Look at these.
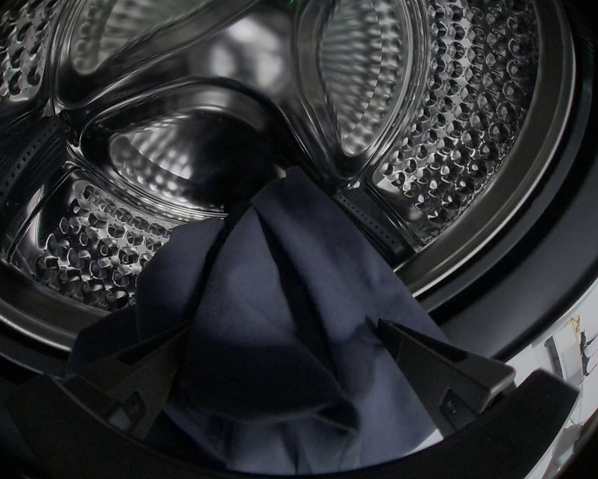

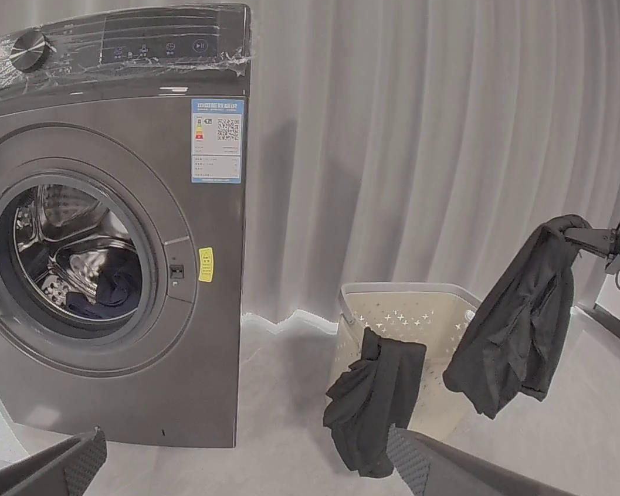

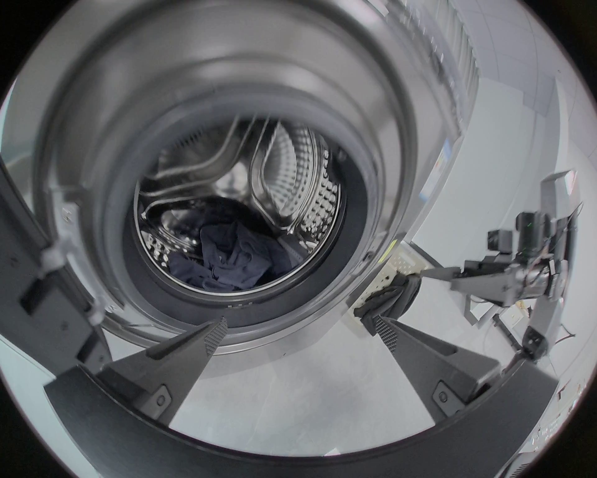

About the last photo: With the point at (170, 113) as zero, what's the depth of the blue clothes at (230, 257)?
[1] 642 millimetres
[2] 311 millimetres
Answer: 2
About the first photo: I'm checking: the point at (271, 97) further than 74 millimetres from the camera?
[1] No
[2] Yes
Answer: 2
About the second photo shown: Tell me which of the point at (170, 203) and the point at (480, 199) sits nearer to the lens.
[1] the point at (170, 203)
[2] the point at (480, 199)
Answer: 1
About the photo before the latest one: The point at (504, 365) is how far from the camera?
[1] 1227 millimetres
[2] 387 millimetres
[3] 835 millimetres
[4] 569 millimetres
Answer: 2
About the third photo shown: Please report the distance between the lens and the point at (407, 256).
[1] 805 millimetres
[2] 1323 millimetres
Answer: 1
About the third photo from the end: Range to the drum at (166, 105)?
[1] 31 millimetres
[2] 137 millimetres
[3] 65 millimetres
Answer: 2
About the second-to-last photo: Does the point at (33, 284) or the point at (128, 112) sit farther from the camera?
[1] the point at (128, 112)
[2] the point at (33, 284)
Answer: 2
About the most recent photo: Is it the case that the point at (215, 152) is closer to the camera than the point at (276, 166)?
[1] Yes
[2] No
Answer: 1
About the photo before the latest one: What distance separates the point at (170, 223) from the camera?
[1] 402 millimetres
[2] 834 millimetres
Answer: 1
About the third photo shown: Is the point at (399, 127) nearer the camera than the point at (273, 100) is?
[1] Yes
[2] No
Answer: 2
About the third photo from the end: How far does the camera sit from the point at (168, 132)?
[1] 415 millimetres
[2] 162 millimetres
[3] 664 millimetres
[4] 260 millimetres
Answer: 2
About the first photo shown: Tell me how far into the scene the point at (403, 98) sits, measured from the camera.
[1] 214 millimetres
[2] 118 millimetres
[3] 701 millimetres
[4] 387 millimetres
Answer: 1
